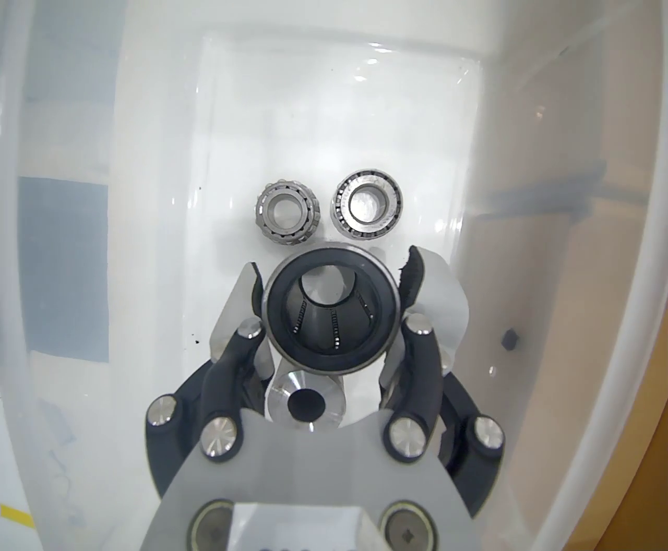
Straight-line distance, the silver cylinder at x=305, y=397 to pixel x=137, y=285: 5.2 in.
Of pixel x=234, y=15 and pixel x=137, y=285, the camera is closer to pixel x=234, y=15.
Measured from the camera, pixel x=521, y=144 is 4.3 in away.
